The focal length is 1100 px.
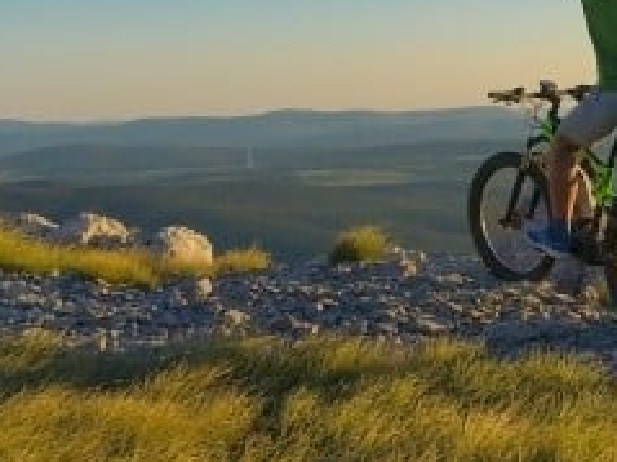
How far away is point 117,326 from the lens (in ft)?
32.3

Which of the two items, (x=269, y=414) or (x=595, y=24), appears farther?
(x=595, y=24)

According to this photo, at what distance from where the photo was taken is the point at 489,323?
941cm

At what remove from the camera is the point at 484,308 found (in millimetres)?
9972

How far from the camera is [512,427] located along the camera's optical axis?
5334 mm

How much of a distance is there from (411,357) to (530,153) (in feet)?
11.4

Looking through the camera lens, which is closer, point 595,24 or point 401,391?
point 401,391

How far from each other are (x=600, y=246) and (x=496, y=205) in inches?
77.5

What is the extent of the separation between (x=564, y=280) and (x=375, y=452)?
5.31 meters

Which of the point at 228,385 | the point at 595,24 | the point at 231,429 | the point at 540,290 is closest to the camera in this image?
the point at 231,429

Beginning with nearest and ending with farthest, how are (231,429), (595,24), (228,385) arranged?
(231,429) → (228,385) → (595,24)

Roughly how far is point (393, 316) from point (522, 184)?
1.86m

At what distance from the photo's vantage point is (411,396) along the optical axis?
6.11m

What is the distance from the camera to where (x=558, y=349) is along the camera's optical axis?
822cm

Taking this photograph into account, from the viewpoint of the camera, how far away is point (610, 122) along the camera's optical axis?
8.45 m

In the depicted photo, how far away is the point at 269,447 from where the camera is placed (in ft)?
16.9

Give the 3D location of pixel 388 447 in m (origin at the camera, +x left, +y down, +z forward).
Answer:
(-0.38, 0.96, 5.04)

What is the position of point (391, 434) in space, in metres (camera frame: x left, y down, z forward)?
(-0.40, 0.93, 5.21)

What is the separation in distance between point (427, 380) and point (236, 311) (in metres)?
3.99

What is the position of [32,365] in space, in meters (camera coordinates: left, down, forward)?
(1.57, 0.77, 7.05)

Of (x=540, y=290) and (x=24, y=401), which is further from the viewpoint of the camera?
(x=540, y=290)

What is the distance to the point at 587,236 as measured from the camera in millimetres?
9152

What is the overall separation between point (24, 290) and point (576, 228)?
5.50 m
